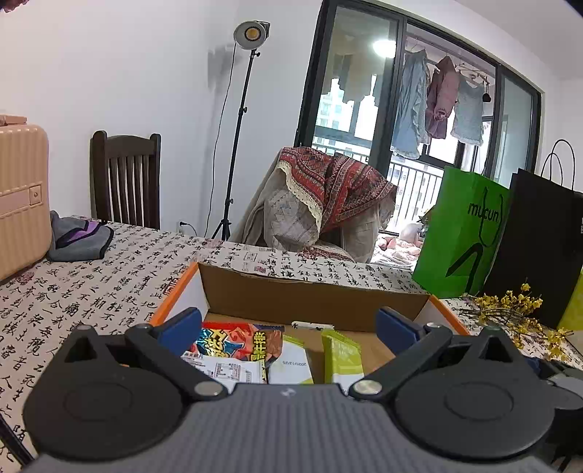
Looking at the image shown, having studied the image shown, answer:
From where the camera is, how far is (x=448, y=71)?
6.636 ft

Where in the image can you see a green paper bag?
(463, 237)

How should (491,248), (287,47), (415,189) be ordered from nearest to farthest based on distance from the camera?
(491,248), (287,47), (415,189)

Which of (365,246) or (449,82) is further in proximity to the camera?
(449,82)

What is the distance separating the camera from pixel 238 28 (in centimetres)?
113.3

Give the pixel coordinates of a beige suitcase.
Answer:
(22, 197)

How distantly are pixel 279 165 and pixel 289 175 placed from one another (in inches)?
2.37

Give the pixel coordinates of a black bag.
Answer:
[539,247]

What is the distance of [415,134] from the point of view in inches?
86.40

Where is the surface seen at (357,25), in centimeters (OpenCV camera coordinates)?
(52.8, -166.7, 154.1)

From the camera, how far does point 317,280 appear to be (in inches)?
19.57

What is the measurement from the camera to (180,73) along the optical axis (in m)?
1.029

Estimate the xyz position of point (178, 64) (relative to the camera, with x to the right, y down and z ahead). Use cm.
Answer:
(-50.6, -81.8, 97.5)

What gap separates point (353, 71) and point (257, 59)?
136.3 cm

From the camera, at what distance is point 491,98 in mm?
2091

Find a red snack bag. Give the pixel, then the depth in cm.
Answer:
[237, 340], 25.2 cm

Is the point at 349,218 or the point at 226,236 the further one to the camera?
the point at 226,236

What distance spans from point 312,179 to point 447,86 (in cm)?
222.1

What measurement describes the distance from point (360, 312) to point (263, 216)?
0.806m

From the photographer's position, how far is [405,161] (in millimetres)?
3341

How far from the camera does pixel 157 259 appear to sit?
0.453m

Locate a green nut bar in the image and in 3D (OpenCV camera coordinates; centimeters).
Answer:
(292, 360), at (0.3, 11.6, 25.0)

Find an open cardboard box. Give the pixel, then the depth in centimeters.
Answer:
(310,298), 33.8 centimeters
